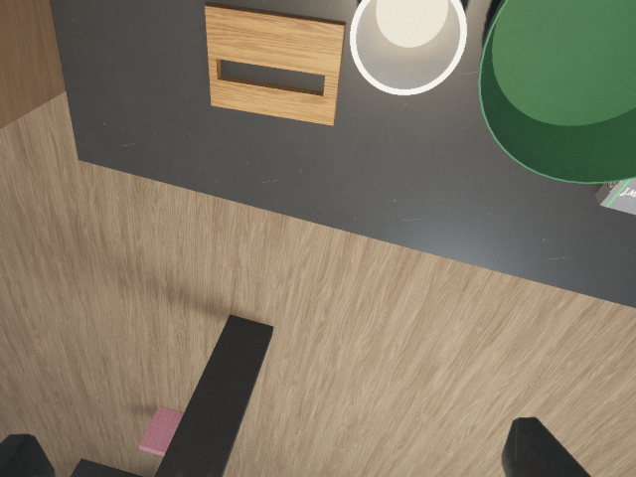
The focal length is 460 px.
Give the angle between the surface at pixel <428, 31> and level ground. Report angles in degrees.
0 deg

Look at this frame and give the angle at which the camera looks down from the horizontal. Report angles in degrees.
51 deg

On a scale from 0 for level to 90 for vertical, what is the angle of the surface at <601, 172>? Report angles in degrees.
83 deg

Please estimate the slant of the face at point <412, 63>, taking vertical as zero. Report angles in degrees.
5 deg

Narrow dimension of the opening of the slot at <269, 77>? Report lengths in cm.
2.1 cm

